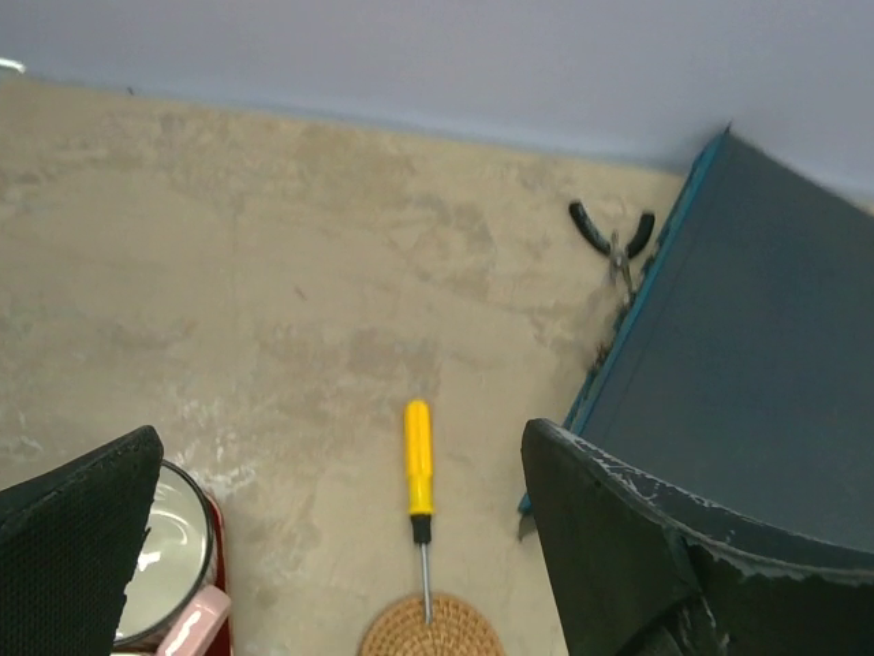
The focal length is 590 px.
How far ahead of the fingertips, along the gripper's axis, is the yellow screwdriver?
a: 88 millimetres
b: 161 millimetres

b

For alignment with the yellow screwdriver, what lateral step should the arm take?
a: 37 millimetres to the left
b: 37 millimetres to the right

b

